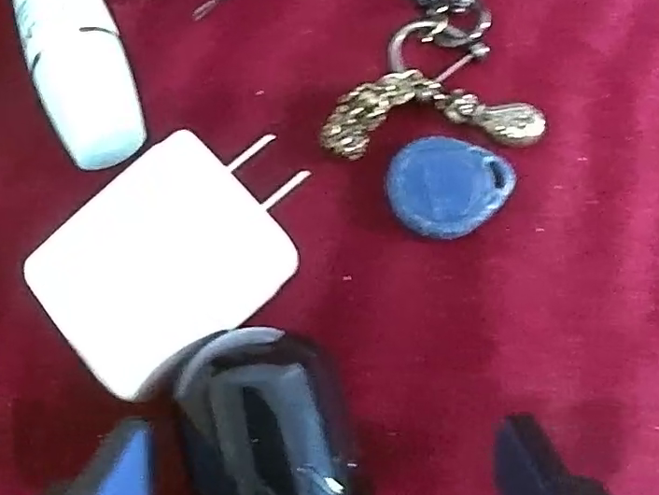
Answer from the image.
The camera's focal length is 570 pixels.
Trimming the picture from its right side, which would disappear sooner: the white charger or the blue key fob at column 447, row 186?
the blue key fob
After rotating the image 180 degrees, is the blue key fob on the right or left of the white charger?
left
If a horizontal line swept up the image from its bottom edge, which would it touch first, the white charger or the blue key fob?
the white charger
